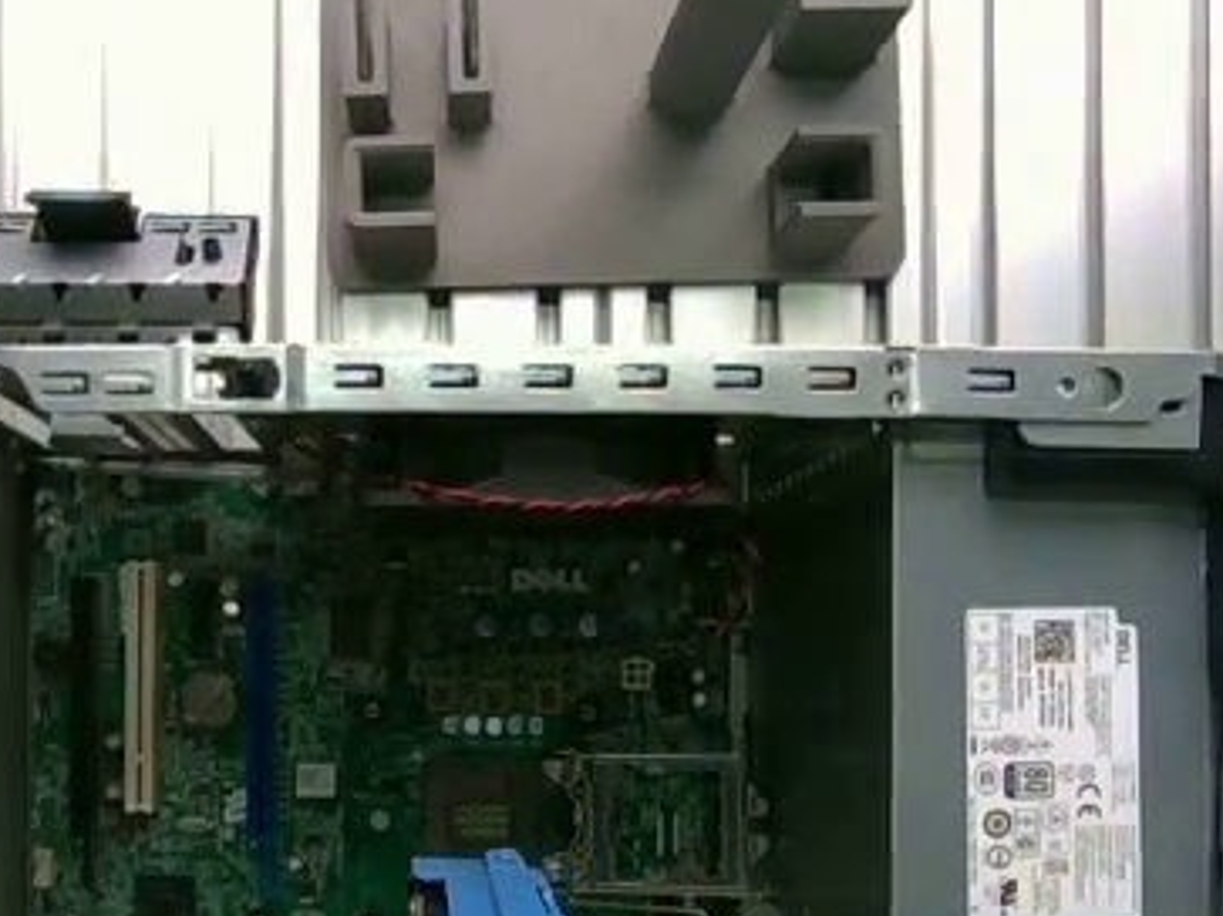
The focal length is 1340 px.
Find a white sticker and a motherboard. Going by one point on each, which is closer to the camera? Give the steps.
White sticker: pixel (1052, 671), depth ≈ 32.4 cm
Motherboard: pixel (311, 688), depth ≈ 46.5 cm
Compare the depths: 32.4 < 46.5
Closer to the camera: white sticker
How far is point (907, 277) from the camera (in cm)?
48.5
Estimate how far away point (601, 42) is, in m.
0.48
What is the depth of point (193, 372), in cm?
30.9
